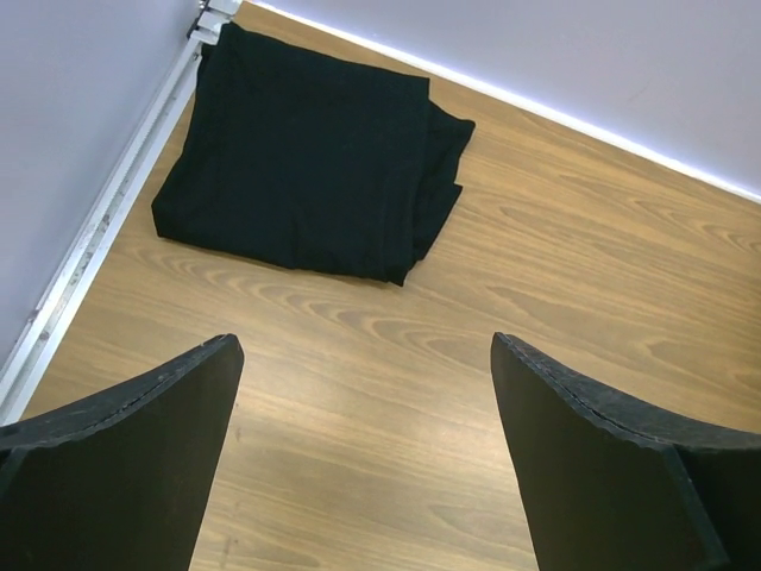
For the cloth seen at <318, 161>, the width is 26.5 cm.
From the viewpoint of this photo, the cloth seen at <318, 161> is 45.6 cm away.
